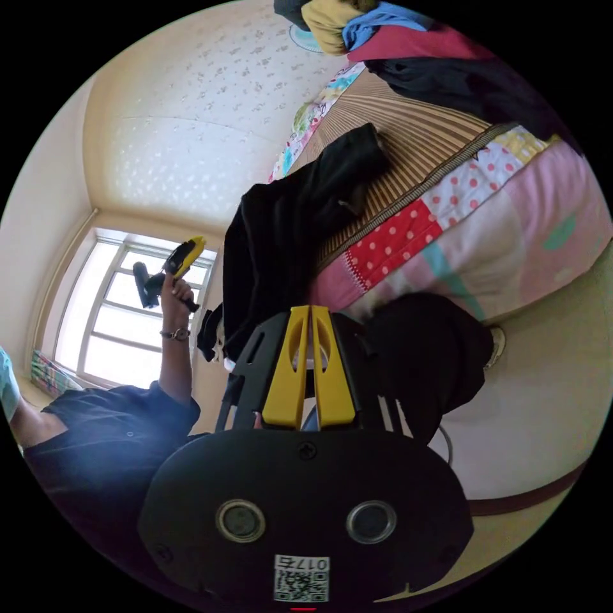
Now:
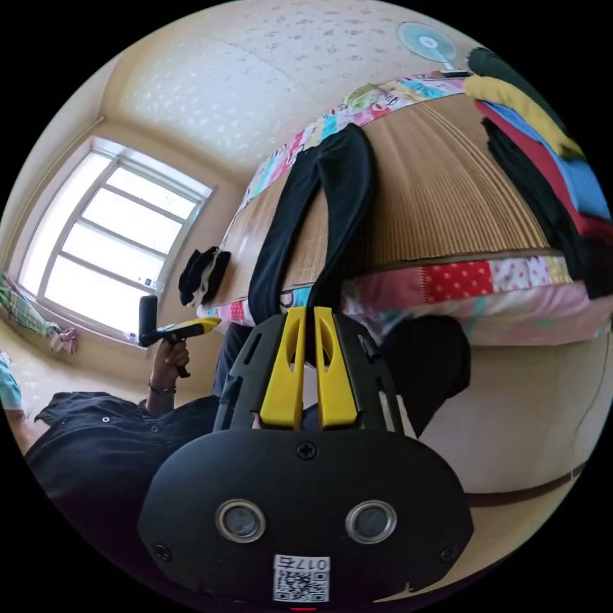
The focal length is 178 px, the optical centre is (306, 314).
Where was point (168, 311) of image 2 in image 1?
[202, 372]
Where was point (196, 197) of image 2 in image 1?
[205, 262]
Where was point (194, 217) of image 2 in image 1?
[207, 280]
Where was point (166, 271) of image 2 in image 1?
[193, 335]
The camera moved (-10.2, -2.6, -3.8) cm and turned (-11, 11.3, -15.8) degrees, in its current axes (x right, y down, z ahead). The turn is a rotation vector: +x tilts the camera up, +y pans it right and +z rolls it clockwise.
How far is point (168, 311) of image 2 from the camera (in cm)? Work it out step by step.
Match in image 1: (202, 372)
Lens distortion: too large to triangulate
Estimated depth ≈ 148.4 cm
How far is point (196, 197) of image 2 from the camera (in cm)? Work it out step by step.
Match in image 1: (205, 262)
Lens distortion: too large to triangulate
Estimated depth ≈ 169.7 cm
